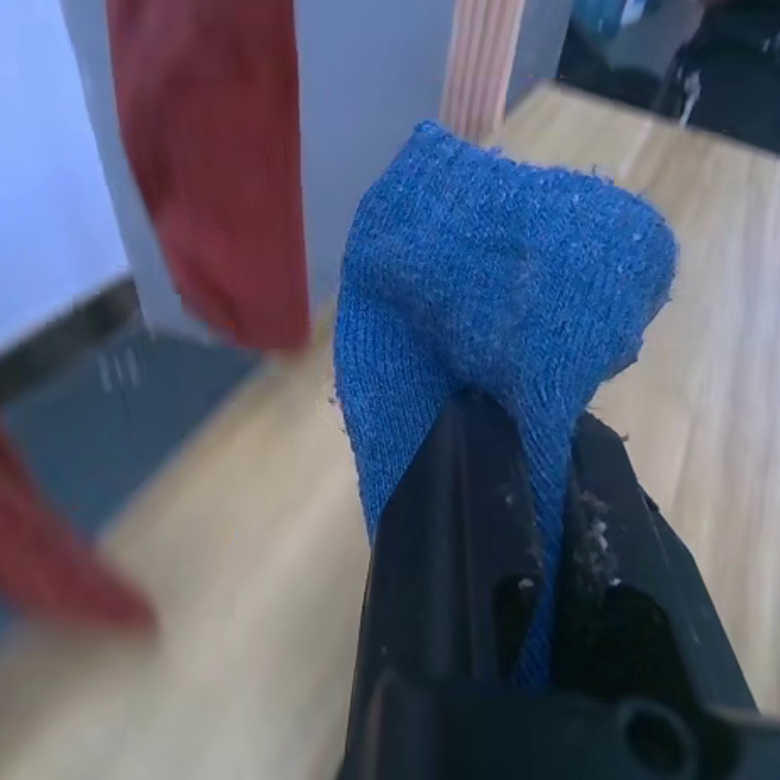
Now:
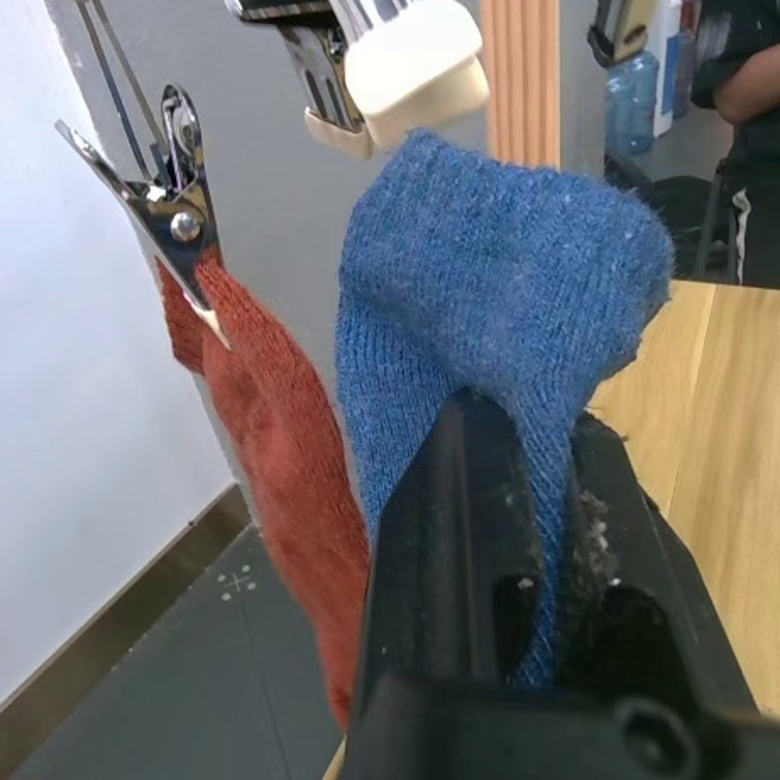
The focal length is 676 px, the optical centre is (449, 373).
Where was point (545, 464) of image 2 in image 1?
on the gripper
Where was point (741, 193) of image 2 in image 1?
[695, 76]
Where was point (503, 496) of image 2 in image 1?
on the gripper
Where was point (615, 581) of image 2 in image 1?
on the gripper
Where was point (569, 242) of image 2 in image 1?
moved
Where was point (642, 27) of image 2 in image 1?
out of view
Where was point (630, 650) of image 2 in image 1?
on the gripper
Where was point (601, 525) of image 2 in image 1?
on the gripper
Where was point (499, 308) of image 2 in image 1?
moved
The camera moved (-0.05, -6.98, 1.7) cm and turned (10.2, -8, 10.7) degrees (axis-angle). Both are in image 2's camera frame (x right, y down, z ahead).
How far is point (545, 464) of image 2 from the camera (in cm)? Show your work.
Match in image 1: it moves with the camera, so can't triangulate
Estimated depth ~ 7.4 cm
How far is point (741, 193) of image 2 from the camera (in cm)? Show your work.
Match in image 1: (695, 76)
Lens distortion: small
With the camera's turn undone = (695, 76) rotated by (-10.2, 8, -10.7) degrees = (738, 150)
Parallax in y = 150 - 193 = -43 px
Pixels from centre = 150 - 373 = -223 px
Depth = (focal length * move down - pixels from centre * move ahead) / parallax = (676 * (-6.98) - (-223) * 1.7) / (-43) = (-4718.48 - (-379.1)) / (-43) = -4339.38 / (-43) = 100.9 cm
